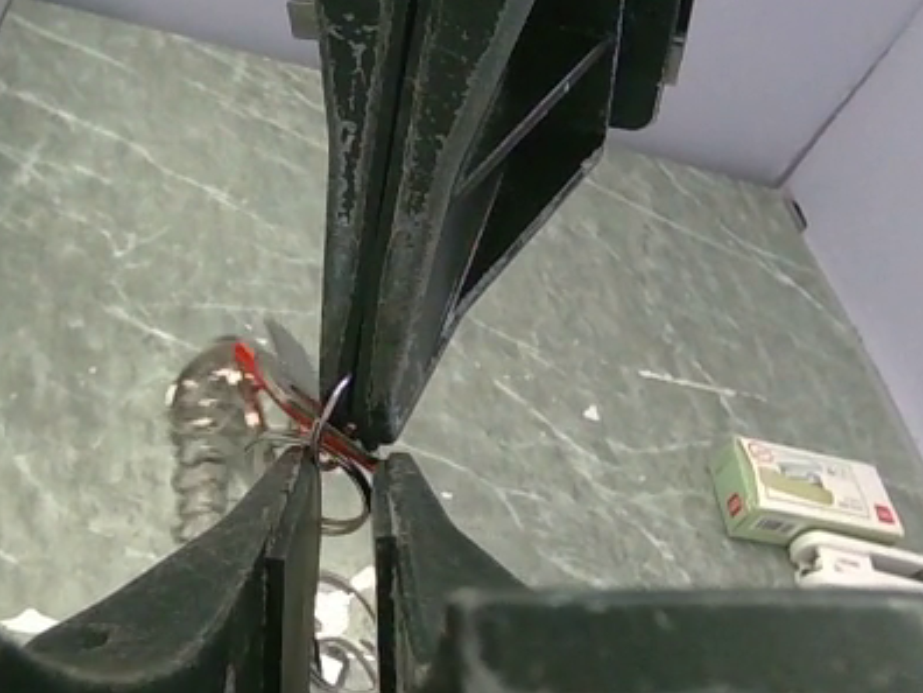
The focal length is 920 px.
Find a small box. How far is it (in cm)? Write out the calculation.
Location: (809, 498)
Edges: (713, 483), (899, 514)
Size in pixels = sqrt((899 - 713)^2 + (514 - 483)^2) = 189 px
Physical size: about 12.0 cm
Distance from the camera = focal length * physical size / size in pixels = 920 * 12.0 / 189 = 58.4 cm
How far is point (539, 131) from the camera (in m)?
0.170
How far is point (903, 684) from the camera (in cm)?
3.2
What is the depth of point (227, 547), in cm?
10.0
